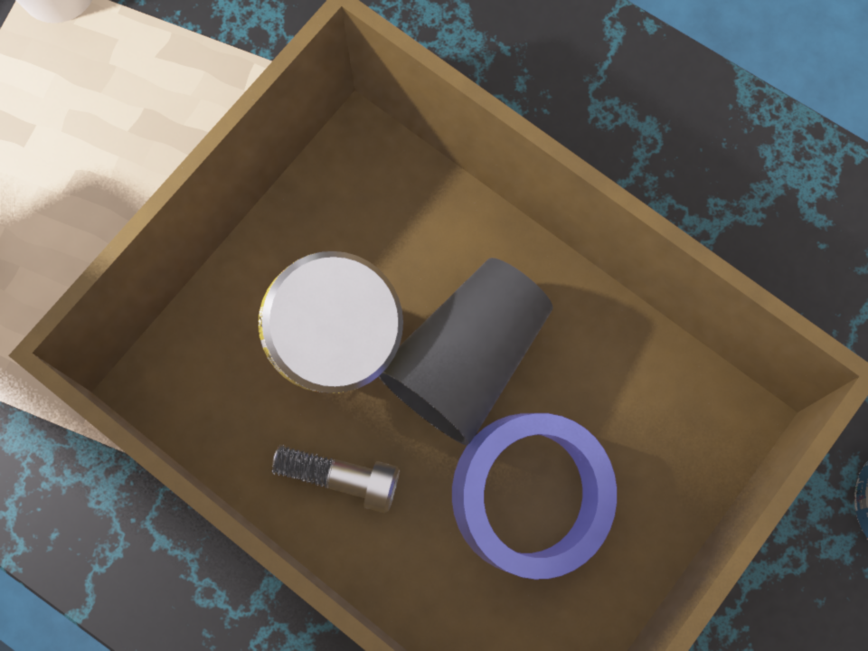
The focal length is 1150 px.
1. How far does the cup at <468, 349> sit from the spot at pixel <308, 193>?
18.4 cm
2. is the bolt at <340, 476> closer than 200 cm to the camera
yep
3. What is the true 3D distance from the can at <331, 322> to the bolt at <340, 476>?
11.0 cm
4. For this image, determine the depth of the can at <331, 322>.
68.6 cm
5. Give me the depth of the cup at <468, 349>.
70.8 cm
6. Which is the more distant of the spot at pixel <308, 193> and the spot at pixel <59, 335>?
the spot at pixel <308, 193>
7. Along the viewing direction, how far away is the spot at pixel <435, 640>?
73.4 cm
